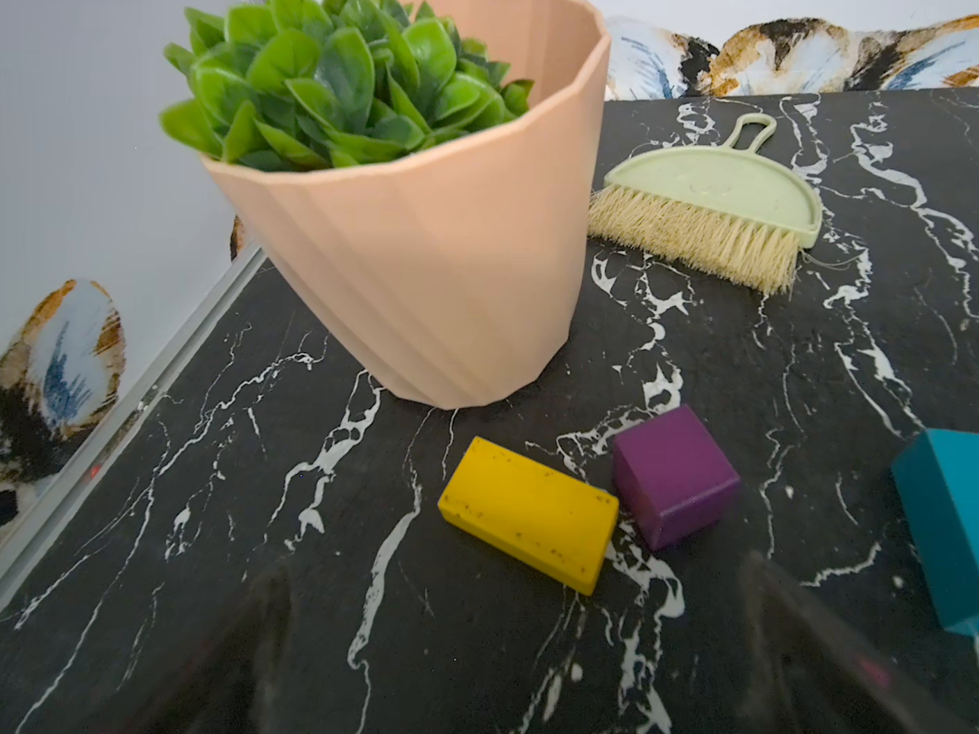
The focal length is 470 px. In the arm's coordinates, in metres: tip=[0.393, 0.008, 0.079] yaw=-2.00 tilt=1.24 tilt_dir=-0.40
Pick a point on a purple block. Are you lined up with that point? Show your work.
Purple block: pixel (675, 476)
Spot straight below the gripper: (544, 662)
Gap right in the image: about 0.046 m
Gap up in the image: about 0.040 m
Image right, in the arm's axes = (cos(yaw), sin(yaw)) = (cos(-2.00), sin(-2.00)) = (-0.416, -0.909)
Image up, in the arm's axes = (-sin(yaw), cos(yaw)) = (0.909, -0.416)
Move = gap right * image right + gap up * image up = 0.046 * (-0.416, -0.909) + 0.040 * (0.909, -0.416) = (0.017, -0.058) m
Goal = tip + move = (0.393, 0.008) + (0.017, -0.058) = (0.410, -0.050) m
Distance to move = sqrt(0.017^2 + (-0.058)^2) = 0.060 m
Lined up (within 0.02 m)? 0.060 >= 0.02, so no
